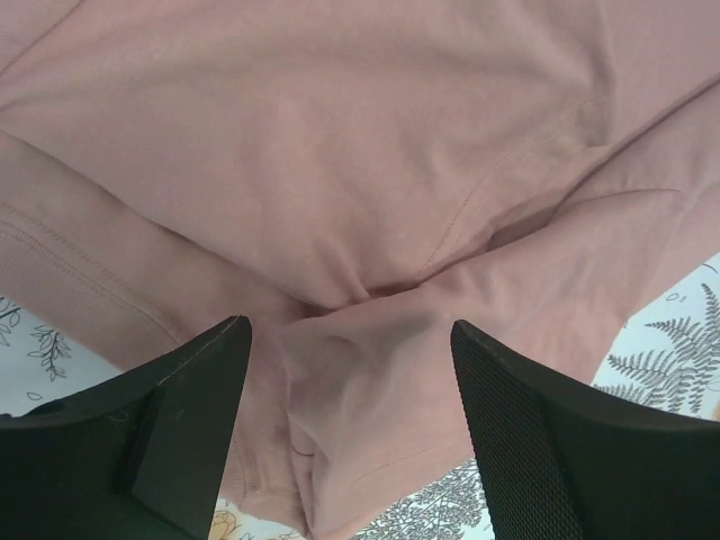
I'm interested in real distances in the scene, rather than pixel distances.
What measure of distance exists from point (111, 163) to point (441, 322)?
0.13 meters

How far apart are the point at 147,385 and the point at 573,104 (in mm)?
190

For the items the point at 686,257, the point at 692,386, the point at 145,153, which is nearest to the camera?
the point at 145,153

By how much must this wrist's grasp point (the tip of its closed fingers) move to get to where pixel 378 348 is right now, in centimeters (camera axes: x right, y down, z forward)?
(1.2, 0.9, 1.4)

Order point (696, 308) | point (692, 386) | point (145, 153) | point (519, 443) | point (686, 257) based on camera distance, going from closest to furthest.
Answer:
point (519, 443) < point (145, 153) < point (686, 257) < point (696, 308) < point (692, 386)

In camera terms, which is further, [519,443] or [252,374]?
[252,374]

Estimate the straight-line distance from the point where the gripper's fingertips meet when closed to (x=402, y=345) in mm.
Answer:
28

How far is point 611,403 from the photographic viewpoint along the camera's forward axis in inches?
3.09

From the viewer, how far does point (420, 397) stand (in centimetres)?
18.8

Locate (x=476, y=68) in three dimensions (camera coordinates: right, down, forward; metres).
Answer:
(0.048, -0.080, 0.169)

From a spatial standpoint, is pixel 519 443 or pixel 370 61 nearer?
pixel 519 443

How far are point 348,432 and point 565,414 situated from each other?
11.2cm

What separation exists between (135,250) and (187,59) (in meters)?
0.07

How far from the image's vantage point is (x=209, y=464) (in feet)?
0.36

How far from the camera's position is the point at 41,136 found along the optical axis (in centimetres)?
14.2

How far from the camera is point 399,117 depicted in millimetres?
174

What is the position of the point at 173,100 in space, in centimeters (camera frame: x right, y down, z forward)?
(-6.1, -5.9, 15.0)

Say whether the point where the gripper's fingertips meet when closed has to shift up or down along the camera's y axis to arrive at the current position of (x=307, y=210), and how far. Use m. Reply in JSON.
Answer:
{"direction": "up", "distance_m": 0.043}

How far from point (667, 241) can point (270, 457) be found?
0.714 feet

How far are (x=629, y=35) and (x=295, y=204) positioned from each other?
0.17 meters

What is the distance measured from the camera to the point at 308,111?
16.4 centimetres

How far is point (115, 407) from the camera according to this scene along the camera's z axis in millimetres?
73

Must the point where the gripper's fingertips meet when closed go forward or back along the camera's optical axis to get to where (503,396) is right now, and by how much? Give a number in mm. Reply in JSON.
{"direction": "back", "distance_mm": 53}

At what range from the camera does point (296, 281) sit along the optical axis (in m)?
0.17

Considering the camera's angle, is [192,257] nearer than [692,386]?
Yes

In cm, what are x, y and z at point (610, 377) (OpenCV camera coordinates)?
(15.4, 6.1, 26.0)

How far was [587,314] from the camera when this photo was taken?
215mm
